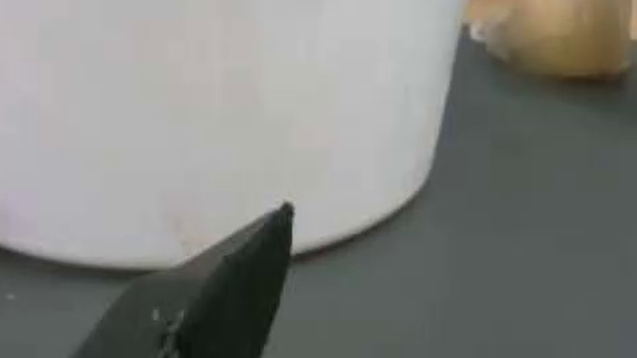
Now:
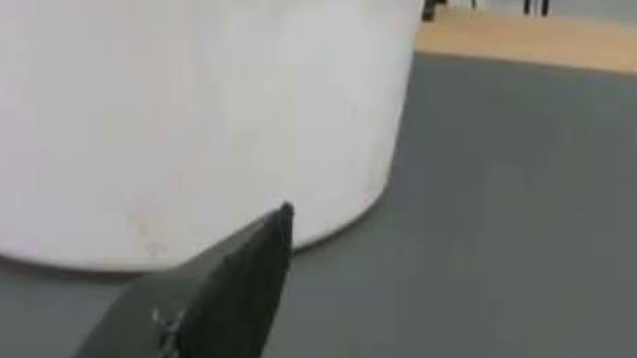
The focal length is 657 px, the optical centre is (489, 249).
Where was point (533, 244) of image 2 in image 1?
[590, 229]
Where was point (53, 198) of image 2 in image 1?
[75, 188]
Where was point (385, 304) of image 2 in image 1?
[437, 300]
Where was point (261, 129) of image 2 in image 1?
[303, 109]
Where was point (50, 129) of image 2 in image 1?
[71, 113]
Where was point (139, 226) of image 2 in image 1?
[170, 218]
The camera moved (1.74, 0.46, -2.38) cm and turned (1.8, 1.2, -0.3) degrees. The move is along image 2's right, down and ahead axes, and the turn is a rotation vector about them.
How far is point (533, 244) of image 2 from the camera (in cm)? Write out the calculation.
Same point in image 1: (590, 229)
Lens distortion: small
With the camera's turn undone = (590, 229) rotated by (-1.8, -1.2, 0.3) degrees = (576, 250)
Disparity in x = 576 − 533 = 43 px
Pixels from centre = 576 − 489 = 87 px
Depth = (focal length × move right − pixels from centre × move ahead) / disparity = (657 × 1.74 − 87 × (-2.38)) / 43 = (1143.18 − (-207.06)) / 43 = 1350.24 / 43 = 31.4 cm
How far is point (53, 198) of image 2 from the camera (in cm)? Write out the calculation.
Same point in image 1: (75, 188)
Lens distortion: small, but non-square pixels can throw off triangulation
Estimated depth ≈ 22.8 cm
